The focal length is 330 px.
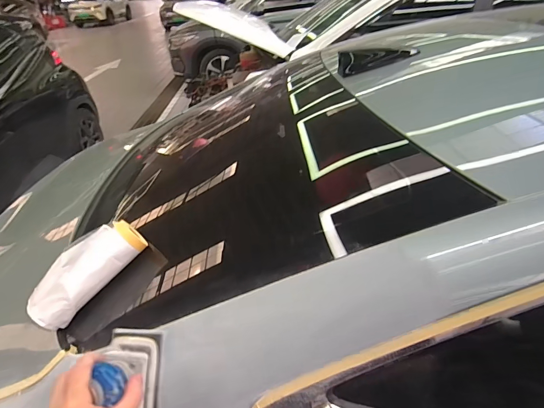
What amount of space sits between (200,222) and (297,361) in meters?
0.73

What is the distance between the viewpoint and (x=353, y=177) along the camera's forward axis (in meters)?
1.62

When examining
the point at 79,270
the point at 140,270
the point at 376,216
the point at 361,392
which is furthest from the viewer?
the point at 376,216

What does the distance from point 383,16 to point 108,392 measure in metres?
2.47

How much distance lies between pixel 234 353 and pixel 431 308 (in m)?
0.25

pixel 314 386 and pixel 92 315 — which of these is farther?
pixel 92 315

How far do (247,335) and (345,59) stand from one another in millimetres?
869

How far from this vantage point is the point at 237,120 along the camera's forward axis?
4.910 feet

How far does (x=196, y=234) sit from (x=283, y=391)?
0.73 meters

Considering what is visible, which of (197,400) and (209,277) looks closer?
(197,400)

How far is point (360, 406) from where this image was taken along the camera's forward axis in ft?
1.40

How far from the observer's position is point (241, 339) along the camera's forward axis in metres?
0.44

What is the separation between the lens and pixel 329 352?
43.0 cm

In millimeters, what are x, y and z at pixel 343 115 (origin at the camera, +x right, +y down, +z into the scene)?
(447, -554, 2085)

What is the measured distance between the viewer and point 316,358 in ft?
1.41

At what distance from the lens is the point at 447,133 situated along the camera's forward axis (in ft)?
4.38

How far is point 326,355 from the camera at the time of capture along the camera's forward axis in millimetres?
429

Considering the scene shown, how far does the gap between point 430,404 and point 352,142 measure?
1.79 m

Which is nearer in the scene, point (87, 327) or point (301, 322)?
point (301, 322)

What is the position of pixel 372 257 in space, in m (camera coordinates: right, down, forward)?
(0.131, 0.069, 0.432)

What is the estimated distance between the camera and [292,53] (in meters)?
2.48

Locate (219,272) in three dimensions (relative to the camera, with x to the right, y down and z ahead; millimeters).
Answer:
(-151, 197, 955)

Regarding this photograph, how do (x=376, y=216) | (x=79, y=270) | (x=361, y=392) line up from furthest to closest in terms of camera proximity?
(x=376, y=216) → (x=79, y=270) → (x=361, y=392)
